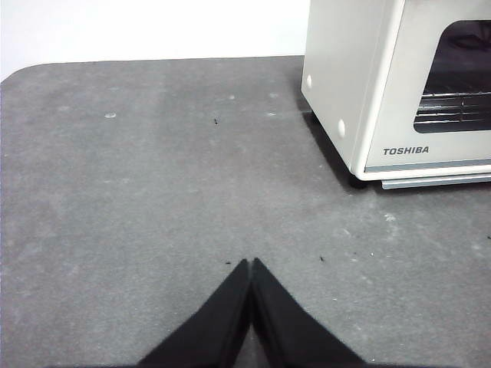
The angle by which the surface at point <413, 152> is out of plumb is 2°.
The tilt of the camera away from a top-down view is 54°.
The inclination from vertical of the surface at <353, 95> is 0°.
